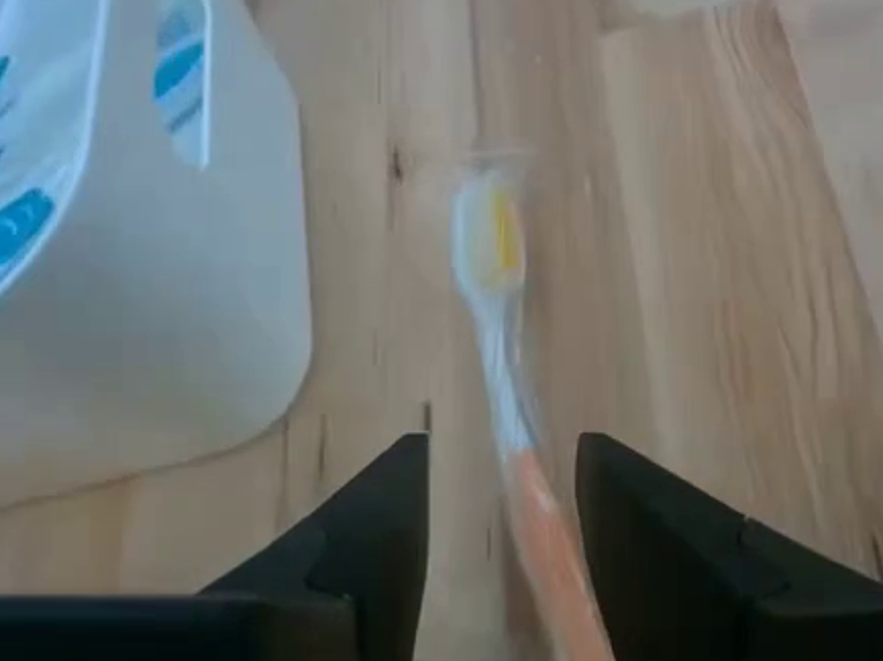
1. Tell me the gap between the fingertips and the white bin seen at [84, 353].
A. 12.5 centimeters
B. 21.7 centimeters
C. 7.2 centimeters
C. 7.2 centimeters
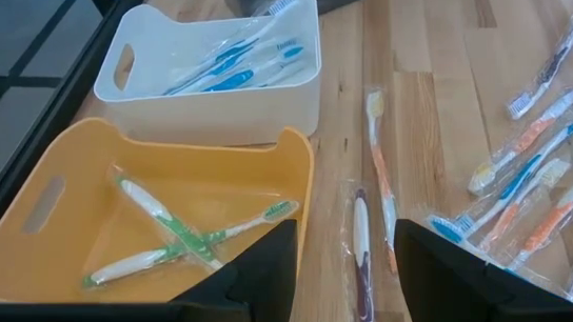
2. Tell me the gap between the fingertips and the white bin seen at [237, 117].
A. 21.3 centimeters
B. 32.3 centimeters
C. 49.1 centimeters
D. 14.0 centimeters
A. 21.3 centimeters
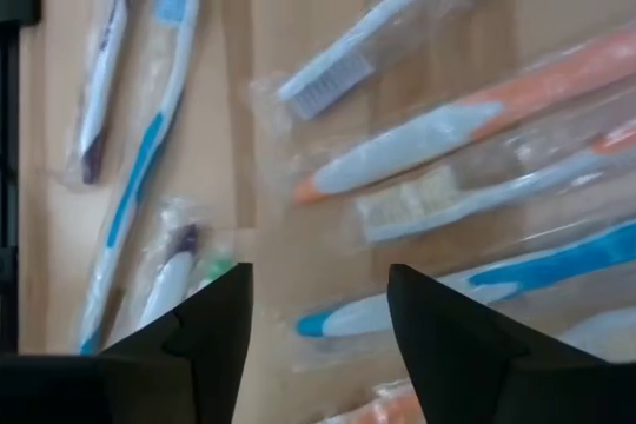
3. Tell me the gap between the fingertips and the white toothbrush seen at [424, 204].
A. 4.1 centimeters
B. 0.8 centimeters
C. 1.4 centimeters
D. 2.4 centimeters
A. 4.1 centimeters
